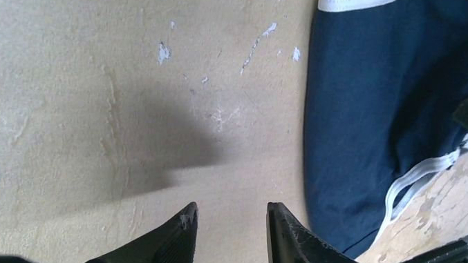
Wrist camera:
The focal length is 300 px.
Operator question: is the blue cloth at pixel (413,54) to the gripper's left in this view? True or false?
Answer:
false
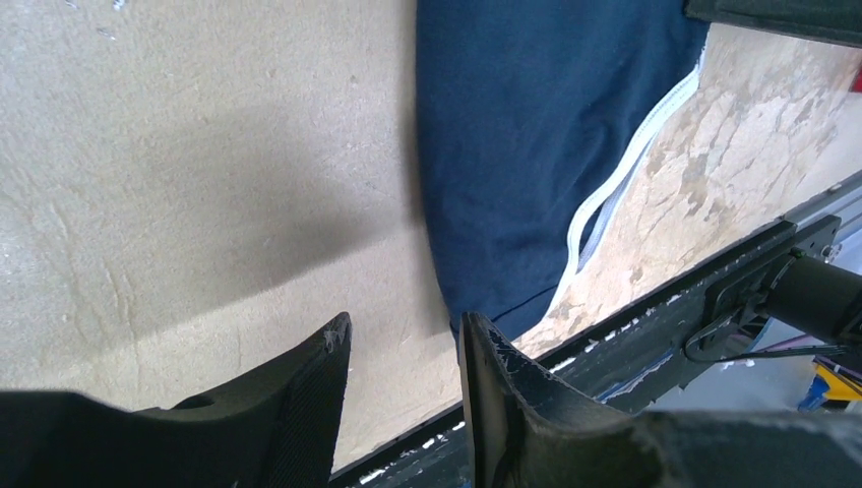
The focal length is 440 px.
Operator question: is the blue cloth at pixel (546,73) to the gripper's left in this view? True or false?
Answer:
false
